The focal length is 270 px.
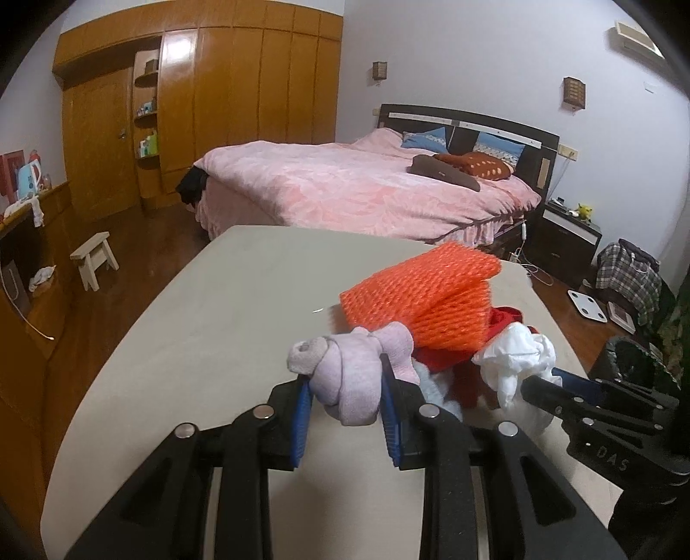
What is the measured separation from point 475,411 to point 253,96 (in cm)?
325.1

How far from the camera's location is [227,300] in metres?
0.298

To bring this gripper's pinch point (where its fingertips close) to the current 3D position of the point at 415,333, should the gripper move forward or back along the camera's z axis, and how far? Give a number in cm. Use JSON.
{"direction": "forward", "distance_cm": 6.6}

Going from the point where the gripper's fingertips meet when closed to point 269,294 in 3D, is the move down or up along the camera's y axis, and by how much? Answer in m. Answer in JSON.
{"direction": "up", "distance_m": 0.033}

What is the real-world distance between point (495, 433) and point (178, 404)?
0.746 feet

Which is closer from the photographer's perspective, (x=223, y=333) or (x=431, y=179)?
(x=223, y=333)

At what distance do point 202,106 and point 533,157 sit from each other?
3.104 metres

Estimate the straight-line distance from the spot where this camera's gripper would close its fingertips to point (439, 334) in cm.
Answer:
9.0

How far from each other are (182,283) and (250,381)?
0.202m

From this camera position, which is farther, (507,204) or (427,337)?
(507,204)

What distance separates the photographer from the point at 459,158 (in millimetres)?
1397

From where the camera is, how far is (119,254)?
4.631ft

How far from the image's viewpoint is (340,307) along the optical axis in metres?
0.301

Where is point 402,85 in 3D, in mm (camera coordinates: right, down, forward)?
(614, -2224, 2129)

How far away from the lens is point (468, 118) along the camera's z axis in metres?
1.778

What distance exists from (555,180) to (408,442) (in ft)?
7.645

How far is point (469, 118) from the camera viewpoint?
1773 mm

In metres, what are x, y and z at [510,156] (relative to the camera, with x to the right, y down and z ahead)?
(1.266, -1.050, 1.526)

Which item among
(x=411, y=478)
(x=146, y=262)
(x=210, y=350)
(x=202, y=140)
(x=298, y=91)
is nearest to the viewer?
(x=411, y=478)

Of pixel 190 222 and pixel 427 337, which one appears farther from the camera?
pixel 190 222

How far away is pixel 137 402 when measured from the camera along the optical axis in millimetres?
169

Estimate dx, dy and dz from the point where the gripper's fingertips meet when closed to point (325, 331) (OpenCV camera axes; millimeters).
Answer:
(-20, 4, 139)

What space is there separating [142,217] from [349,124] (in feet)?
8.805

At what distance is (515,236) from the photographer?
1.363 metres

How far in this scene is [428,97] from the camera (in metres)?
1.995

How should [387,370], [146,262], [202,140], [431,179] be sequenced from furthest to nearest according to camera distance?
[202,140], [146,262], [431,179], [387,370]

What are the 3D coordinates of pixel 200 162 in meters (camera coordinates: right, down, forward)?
(-0.901, -0.815, 1.320)
